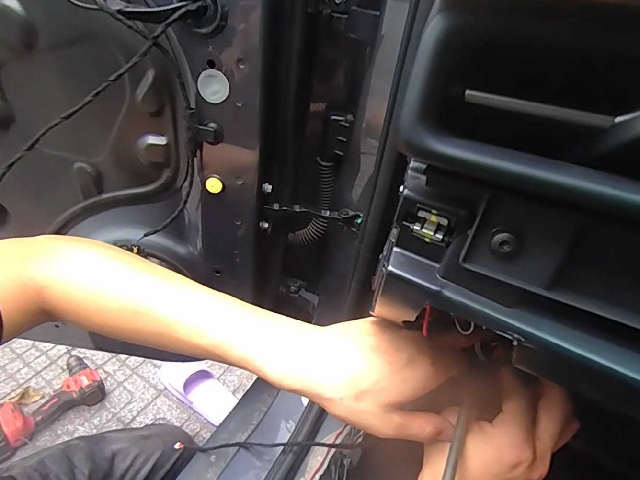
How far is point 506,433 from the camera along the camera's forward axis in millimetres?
268

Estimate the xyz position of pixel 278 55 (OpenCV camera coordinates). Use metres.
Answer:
(-0.040, -0.176, 0.359)

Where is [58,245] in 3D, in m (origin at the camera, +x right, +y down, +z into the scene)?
(-0.226, 0.005, 0.313)

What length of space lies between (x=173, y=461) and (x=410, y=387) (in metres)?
0.69

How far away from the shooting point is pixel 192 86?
1.135 ft

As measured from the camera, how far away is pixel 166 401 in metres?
0.96

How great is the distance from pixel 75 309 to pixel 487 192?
12.11 inches

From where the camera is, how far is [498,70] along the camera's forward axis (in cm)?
10.8

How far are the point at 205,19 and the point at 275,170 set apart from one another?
0.16 metres

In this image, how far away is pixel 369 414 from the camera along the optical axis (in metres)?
0.26

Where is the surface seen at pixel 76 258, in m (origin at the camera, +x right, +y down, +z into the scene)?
(-0.203, 0.016, 0.304)

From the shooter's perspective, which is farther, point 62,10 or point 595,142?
point 62,10

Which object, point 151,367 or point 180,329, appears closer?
point 180,329

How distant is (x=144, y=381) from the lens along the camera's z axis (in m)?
1.00

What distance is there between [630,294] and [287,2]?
0.33 meters

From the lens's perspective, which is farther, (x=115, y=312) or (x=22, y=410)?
(x=22, y=410)

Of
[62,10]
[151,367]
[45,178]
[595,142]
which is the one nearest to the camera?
[595,142]

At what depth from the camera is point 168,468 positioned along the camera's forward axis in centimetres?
71.9

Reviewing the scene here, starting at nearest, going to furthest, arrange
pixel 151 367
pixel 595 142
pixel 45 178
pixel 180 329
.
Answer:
pixel 595 142 → pixel 180 329 → pixel 45 178 → pixel 151 367

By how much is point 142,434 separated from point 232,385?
1.090 ft

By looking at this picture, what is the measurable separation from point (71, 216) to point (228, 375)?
0.73 m

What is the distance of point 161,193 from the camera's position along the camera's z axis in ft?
1.39

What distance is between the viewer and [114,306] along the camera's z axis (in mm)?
284
